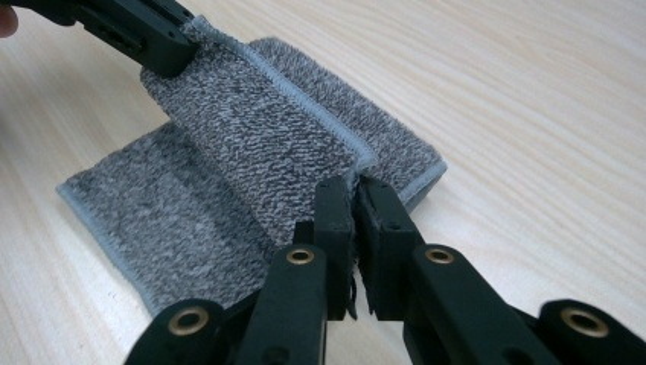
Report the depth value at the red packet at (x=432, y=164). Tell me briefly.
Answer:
This image doesn't seem to have a red packet in it.
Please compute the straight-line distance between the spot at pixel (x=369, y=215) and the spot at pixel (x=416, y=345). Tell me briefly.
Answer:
They're about 1.2 inches apart.
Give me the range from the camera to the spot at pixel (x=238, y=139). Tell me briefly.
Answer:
Somewhere near 4.4 inches.
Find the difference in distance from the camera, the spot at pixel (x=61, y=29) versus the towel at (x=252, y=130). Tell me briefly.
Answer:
The gap is 5.4 inches.
